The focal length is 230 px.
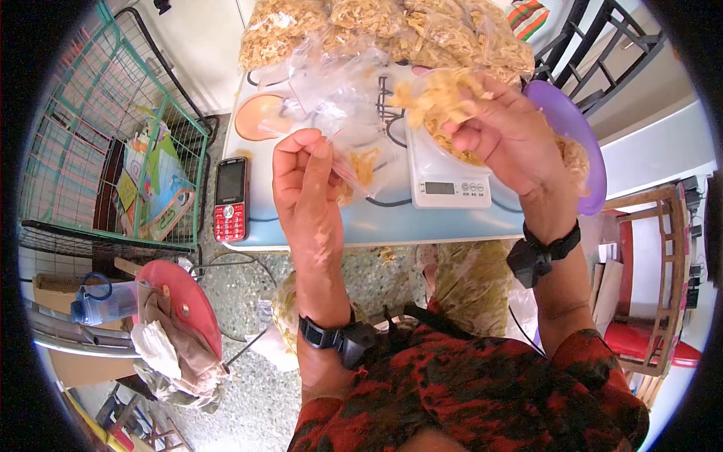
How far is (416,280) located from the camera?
34.06 inches

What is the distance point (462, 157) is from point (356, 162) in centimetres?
13.5

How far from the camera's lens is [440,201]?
1.081 ft

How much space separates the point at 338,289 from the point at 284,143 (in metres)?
0.166

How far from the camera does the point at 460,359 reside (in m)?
0.252

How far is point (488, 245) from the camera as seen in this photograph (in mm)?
376

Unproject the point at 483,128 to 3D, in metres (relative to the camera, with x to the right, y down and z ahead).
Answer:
(0.110, -0.096, 0.193)

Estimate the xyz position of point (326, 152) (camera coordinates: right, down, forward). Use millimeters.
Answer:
(-40, -67, 201)

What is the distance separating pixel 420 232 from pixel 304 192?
196 millimetres

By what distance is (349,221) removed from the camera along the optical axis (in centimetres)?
31.5

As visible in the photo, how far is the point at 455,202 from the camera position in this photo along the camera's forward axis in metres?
0.333

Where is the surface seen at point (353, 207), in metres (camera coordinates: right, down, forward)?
(-0.024, -0.026, 0.316)

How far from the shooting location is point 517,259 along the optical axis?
20.7cm

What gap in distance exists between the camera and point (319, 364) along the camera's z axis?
0.811 ft

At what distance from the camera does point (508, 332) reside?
45.6 cm
